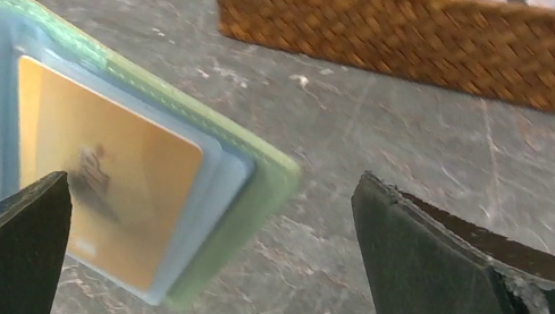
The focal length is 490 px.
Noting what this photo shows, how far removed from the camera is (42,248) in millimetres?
118

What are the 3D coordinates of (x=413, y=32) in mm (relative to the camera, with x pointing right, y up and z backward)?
(81, 76, -303)

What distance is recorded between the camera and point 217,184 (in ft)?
0.413

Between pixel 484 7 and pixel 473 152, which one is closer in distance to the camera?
pixel 484 7

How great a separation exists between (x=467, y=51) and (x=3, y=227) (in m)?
0.276

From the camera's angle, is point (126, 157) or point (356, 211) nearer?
point (126, 157)

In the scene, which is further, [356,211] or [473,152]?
[473,152]

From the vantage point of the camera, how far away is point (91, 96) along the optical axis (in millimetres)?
118

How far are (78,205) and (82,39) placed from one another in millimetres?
58

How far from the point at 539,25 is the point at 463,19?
0.037 metres

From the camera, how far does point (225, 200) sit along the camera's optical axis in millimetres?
130

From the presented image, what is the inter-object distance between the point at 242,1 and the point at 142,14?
111mm

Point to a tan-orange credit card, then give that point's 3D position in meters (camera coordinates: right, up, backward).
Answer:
(107, 169), at (-0.047, -0.003, -0.132)

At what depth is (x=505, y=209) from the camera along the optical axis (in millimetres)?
295

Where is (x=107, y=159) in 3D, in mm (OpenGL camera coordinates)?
(-47, -1, -130)

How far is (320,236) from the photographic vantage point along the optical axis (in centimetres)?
29.2

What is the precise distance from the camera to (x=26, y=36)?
0.113m

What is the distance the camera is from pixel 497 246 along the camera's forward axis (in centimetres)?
9.5
